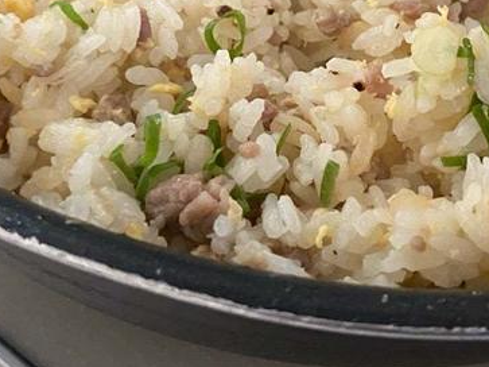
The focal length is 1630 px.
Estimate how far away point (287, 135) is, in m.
0.31
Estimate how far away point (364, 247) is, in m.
0.29
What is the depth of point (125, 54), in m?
0.32
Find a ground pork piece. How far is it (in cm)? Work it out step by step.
Pixel: (189, 204)
Edges: (144, 209), (229, 199)
Size in pixels = √((229 - 144)² + (209 - 199)²) = 86 px
Physical size ≈ 1.6 cm
Depth = focal length × physical size / size in pixels = 1630 × 1.6 / 86 = 30.3 cm
